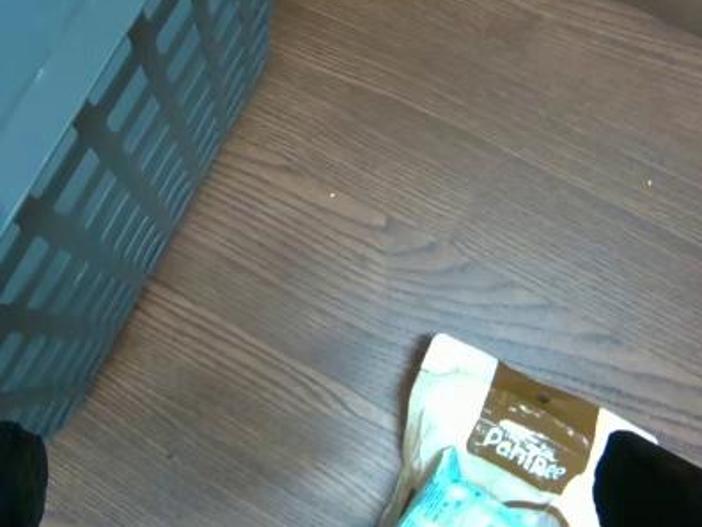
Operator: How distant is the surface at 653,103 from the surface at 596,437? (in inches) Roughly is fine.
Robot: 10 in or so.
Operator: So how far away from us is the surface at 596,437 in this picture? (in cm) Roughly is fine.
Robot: Approximately 37 cm.
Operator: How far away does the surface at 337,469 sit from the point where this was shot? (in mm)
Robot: I'd say 390 mm.
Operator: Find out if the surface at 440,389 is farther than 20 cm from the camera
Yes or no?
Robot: yes
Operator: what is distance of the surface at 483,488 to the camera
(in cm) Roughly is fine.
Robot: 34 cm.
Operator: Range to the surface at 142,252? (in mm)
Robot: It's roughly 321 mm from the lens.
